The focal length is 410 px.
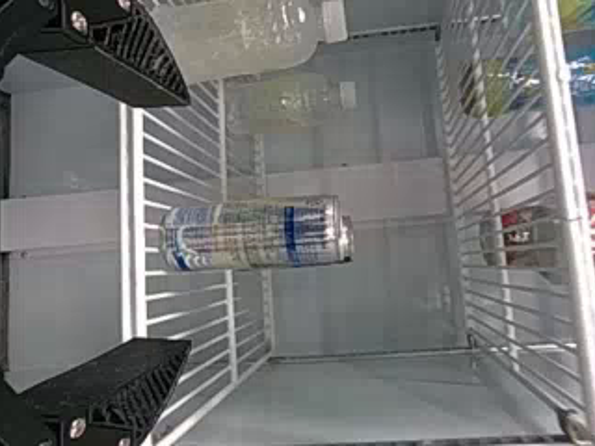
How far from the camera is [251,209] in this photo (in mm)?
304

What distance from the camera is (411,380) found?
1.371 ft

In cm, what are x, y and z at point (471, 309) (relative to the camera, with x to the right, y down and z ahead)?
(23.6, 11.7, 52.6)

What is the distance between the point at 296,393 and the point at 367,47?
0.496m

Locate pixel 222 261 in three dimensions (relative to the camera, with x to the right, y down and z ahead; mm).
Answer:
(-55, 28, 306)

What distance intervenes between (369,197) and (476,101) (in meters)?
0.220

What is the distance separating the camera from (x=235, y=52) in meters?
0.321

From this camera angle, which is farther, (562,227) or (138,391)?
(562,227)

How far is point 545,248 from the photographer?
0.266m

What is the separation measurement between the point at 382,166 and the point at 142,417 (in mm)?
505

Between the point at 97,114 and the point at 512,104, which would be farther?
the point at 97,114

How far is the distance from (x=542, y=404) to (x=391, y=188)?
1.123ft

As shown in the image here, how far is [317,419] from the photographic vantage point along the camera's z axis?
0.338m

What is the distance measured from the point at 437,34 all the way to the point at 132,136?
47.3 cm

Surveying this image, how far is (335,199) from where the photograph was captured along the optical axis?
0.986ft

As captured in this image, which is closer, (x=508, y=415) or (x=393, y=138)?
(x=508, y=415)

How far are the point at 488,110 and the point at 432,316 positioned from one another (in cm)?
29.9

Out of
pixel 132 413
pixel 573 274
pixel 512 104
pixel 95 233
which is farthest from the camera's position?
pixel 95 233

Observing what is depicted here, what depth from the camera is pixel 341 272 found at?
0.598 metres

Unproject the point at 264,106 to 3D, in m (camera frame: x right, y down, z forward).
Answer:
(-0.035, -0.132, 0.463)

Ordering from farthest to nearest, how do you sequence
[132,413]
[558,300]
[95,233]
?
[95,233]
[558,300]
[132,413]

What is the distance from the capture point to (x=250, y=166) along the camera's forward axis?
621 millimetres

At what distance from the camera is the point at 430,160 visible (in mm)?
572
